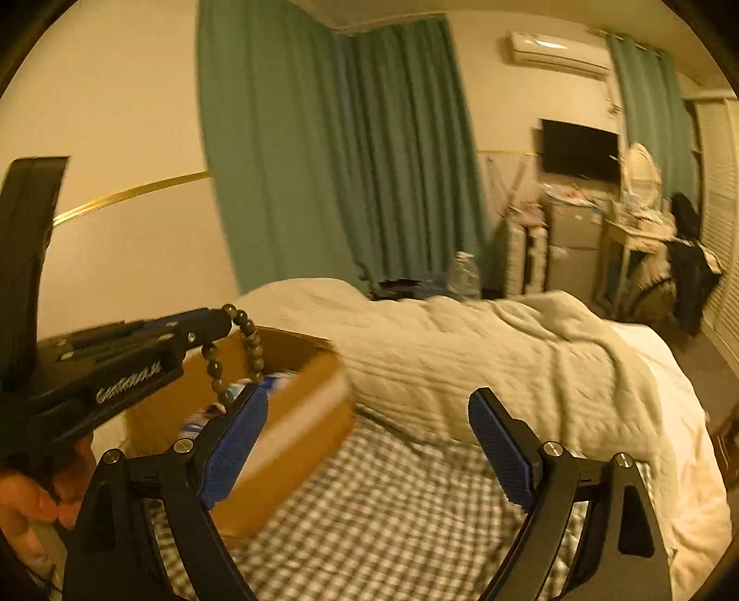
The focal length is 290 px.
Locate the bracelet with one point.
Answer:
[252,342]

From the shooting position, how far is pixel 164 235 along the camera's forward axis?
0.652 meters

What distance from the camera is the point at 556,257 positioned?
61.94 inches

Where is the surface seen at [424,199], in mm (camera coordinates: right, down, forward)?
(435, -871, 2115)

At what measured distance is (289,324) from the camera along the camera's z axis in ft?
2.400

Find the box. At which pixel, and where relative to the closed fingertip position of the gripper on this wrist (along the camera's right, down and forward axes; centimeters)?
[296, 416], offset (-8.0, 8.0, 15.8)

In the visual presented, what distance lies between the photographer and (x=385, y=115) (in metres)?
1.864

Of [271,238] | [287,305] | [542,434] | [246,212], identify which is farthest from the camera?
[271,238]

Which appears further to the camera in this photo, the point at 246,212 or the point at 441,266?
the point at 441,266

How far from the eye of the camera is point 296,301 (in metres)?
0.817

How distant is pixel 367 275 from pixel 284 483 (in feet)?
6.505

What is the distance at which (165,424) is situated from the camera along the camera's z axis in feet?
1.022

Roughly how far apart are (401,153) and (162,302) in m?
1.982

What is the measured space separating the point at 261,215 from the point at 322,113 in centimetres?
93.3

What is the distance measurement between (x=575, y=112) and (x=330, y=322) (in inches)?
90.59

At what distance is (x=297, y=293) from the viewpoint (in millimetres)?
846

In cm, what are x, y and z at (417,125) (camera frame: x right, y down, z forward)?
(37.1, -141.2, 183.4)

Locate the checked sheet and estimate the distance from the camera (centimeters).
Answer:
(393, 509), 30.7 centimeters

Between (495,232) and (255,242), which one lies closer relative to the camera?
(255,242)

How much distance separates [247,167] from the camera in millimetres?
979
